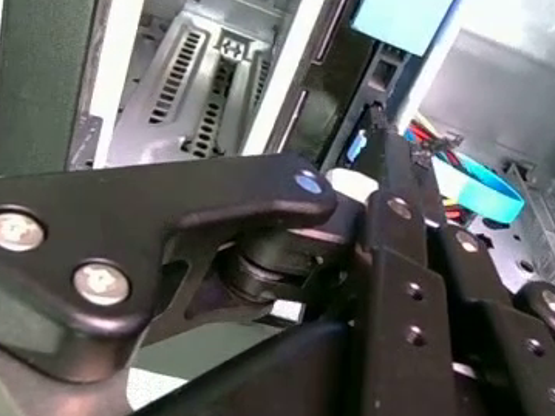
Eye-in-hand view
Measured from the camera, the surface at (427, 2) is 14.7 cm away.
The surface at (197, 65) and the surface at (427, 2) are 14.2 cm apart.
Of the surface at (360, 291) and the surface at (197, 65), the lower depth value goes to the surface at (360, 291).
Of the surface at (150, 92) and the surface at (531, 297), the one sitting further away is the surface at (150, 92).
